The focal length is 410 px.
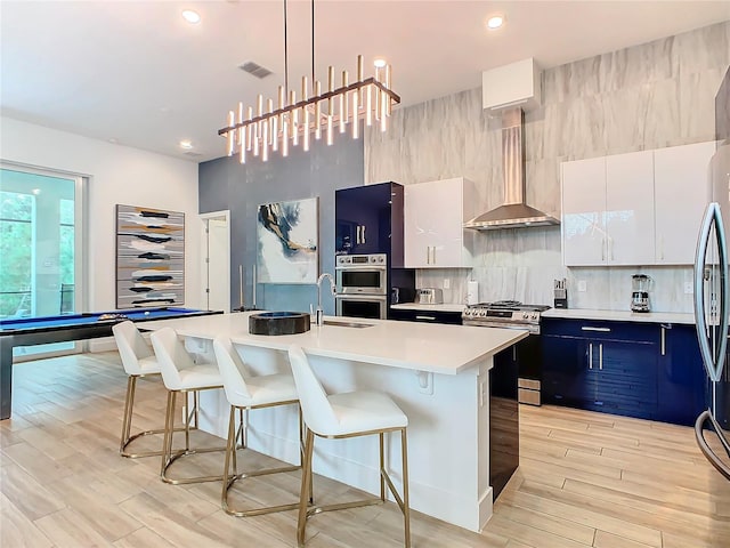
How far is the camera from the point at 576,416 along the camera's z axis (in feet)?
11.6

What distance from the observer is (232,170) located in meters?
7.37

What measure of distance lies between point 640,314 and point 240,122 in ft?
12.3

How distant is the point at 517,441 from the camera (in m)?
2.56

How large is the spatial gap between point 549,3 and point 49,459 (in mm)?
4952

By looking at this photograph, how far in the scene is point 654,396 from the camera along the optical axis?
335 cm

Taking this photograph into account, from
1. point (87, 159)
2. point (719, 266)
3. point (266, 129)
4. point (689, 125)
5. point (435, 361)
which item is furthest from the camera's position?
point (87, 159)

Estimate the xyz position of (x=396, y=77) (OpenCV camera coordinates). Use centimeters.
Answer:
(34, -215, 446)

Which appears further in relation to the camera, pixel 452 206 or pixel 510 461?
pixel 452 206

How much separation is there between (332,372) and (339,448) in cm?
45

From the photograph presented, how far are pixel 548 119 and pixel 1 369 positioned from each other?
569 cm

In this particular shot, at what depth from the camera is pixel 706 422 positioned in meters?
2.22

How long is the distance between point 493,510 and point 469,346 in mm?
873

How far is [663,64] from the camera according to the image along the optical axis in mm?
3742

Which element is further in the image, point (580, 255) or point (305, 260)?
point (305, 260)

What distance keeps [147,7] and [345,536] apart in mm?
3989

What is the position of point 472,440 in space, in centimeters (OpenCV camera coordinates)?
(52, 81, 198)

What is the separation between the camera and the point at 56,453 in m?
2.84

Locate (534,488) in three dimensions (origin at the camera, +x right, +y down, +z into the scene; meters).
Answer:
(0.97, 1.23, 2.35)

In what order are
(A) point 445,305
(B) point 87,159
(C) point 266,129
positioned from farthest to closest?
(B) point 87,159 → (A) point 445,305 → (C) point 266,129

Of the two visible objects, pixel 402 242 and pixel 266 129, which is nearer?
pixel 266 129

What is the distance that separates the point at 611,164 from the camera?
3732mm

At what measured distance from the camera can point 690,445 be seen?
2.90 metres
